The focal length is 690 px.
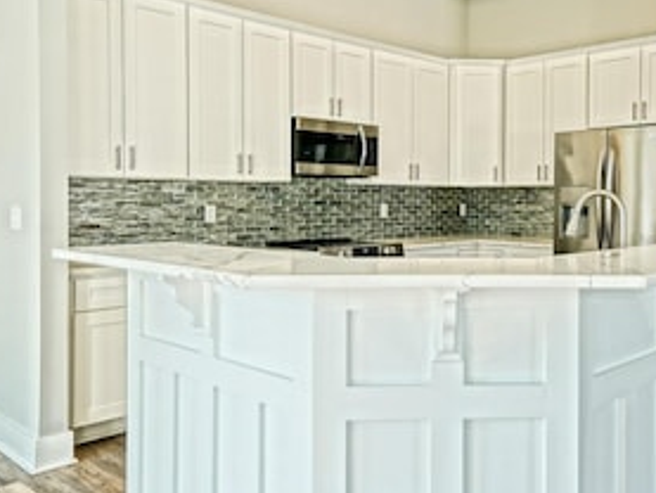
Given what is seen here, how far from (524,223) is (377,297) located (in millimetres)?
4478

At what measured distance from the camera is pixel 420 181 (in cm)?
555

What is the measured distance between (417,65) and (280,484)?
417 centimetres

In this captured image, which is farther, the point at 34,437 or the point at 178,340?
the point at 34,437

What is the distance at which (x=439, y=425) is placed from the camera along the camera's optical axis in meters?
1.80

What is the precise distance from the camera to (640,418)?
1.98 m

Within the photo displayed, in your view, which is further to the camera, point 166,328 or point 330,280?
point 166,328

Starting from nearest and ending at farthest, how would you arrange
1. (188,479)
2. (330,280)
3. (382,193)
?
1. (330,280)
2. (188,479)
3. (382,193)

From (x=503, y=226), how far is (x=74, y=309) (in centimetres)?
369

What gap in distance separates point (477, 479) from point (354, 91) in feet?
12.2

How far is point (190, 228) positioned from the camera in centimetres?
465

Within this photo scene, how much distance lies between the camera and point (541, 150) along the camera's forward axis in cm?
536

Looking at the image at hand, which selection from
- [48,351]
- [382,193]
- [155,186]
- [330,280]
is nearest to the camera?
[330,280]

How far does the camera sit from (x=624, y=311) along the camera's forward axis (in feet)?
6.17

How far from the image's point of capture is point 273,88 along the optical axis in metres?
4.62

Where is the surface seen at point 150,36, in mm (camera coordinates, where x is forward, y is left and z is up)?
(4061, 943, 1172)

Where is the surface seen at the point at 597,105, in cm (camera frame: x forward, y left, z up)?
(490, -205, 107)

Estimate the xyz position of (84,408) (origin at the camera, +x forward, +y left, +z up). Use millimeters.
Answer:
(3821, 1178, -811)

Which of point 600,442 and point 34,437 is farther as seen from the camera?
point 34,437

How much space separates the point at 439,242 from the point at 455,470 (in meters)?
3.75

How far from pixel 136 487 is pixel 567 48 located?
459 cm

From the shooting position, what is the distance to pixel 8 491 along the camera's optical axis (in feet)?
11.1

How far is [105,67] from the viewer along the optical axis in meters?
3.91
